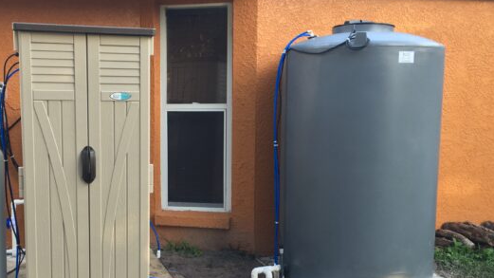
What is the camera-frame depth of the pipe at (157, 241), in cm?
520.0
